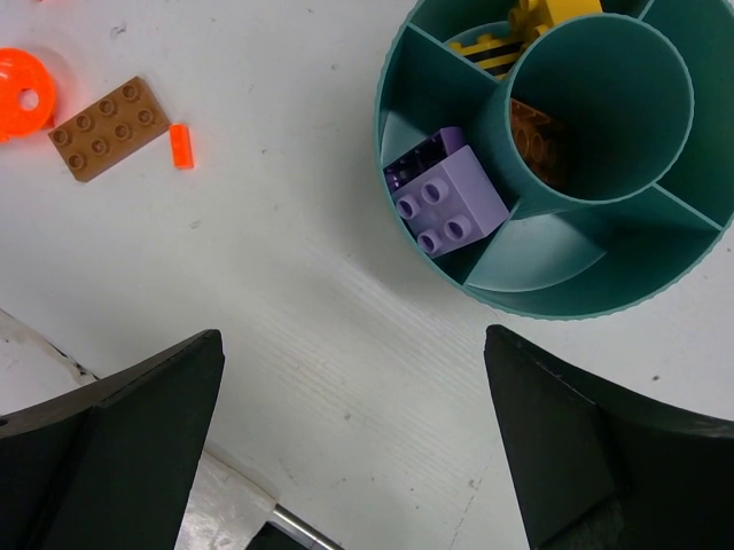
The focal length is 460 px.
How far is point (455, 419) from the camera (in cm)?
28.0
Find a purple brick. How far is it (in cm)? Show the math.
Position in the image: (452, 206)
Edge pixels: (412, 230), (490, 182)
Span in pixels = sqrt((490 - 412)^2 + (230 - 182)^2) = 92 px
True span: about 3.5 cm
Depth = focal length * true span / span in pixels = 460 * 3.5 / 92 = 17.5 cm
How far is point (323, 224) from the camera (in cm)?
27.0
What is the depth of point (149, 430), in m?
0.099
